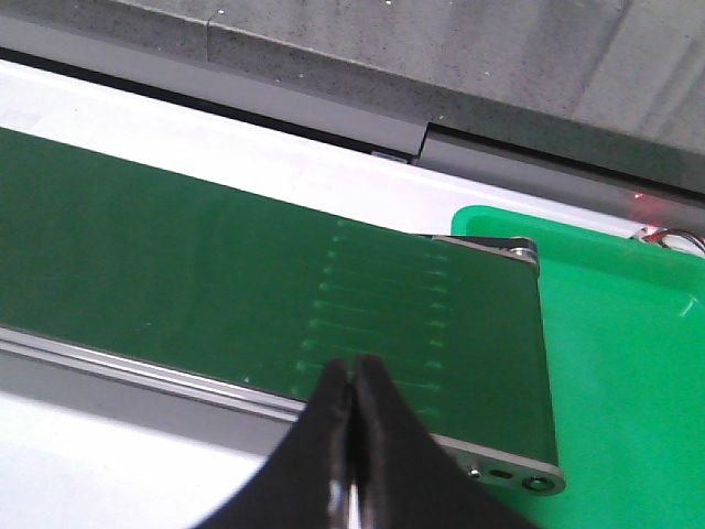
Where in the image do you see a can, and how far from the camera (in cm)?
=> not in frame
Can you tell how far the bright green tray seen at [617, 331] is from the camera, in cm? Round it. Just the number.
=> 44
